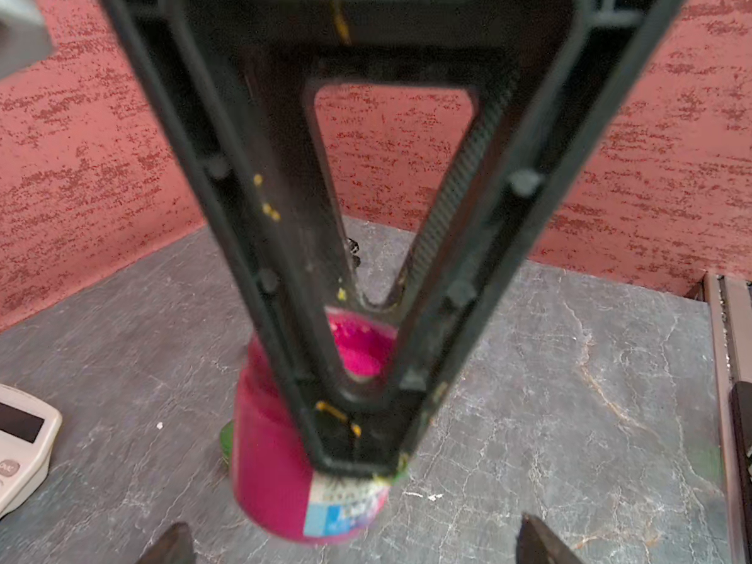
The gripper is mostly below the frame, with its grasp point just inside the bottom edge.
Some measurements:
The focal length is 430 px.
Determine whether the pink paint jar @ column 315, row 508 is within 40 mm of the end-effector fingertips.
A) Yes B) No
A
